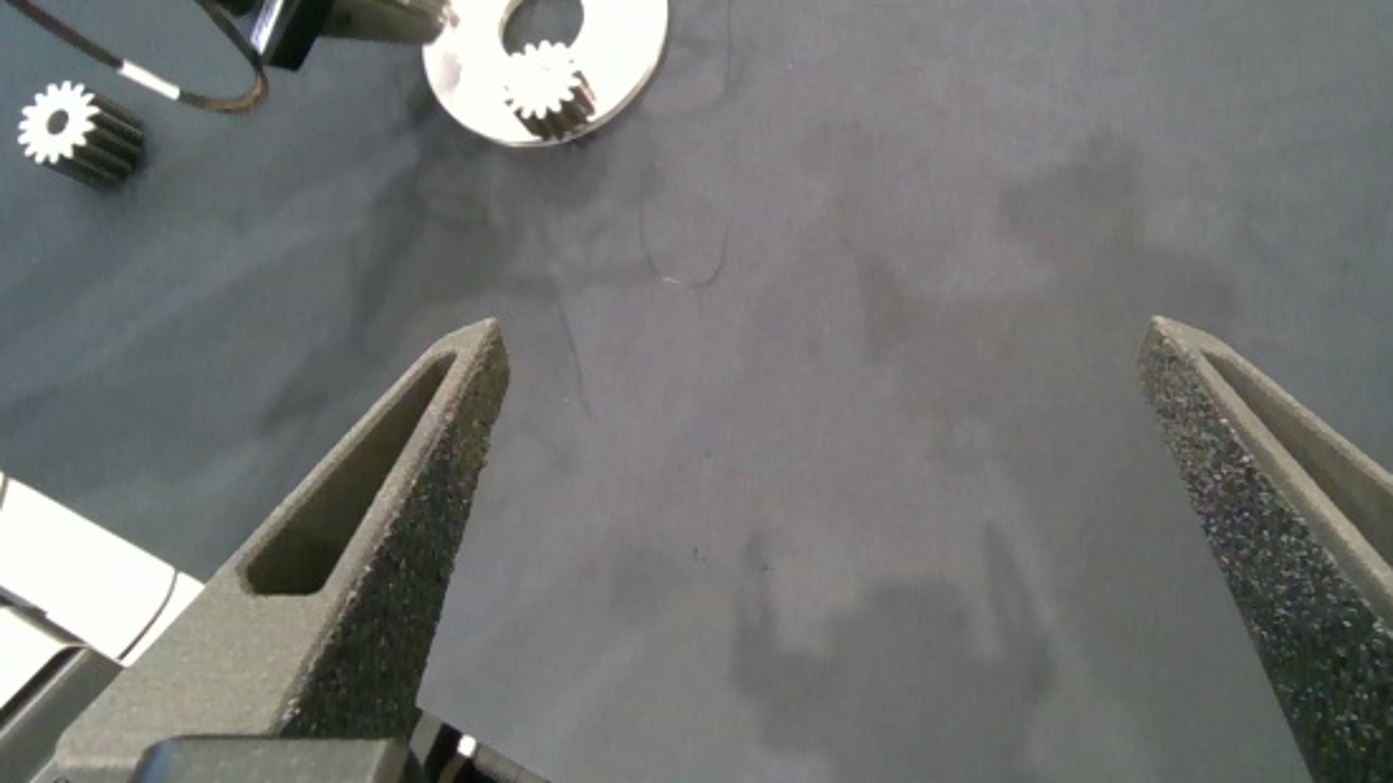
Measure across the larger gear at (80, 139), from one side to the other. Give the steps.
True size ≈ 4.7 cm
Edges: (68, 173), (96, 94)
Size in pixels = √((96 − 68)² + (173 − 94)²) = 84 px
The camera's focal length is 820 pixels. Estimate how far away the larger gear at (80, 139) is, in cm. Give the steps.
Depth = focal length × true size ÷ size in pixels = 820 × 4.7 ÷ 84 = 45.9 cm
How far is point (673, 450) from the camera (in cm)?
38.5
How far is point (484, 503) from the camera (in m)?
0.396
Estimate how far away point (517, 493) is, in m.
0.394
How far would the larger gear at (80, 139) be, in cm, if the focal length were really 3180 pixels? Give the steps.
Depth = focal length × true size ÷ size in pixels = 3180 × 4.7 ÷ 84 = 177.9 cm
